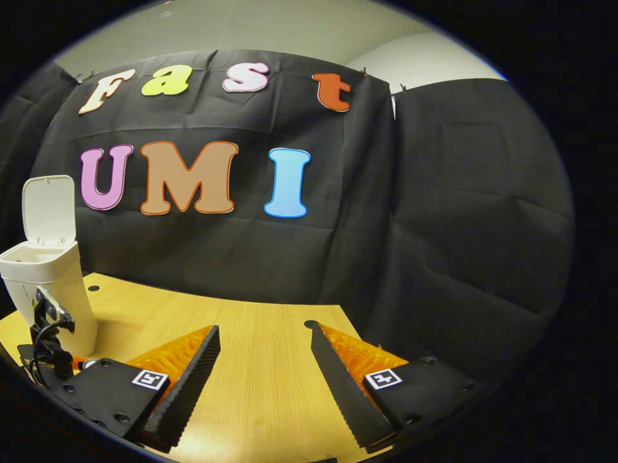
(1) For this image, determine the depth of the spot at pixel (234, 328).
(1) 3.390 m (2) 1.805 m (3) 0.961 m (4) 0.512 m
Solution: (4) 0.512 m
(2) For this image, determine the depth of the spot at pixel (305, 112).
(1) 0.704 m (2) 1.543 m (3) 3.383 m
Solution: (1) 0.704 m
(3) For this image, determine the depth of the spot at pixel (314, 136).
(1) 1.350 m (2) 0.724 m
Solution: (2) 0.724 m
